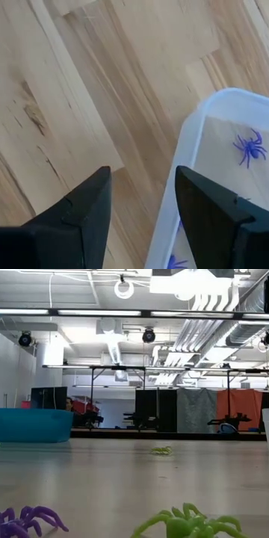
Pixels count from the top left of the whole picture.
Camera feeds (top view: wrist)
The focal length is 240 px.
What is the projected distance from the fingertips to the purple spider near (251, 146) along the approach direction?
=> Approx. 107mm
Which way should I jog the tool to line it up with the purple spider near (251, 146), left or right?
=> Right
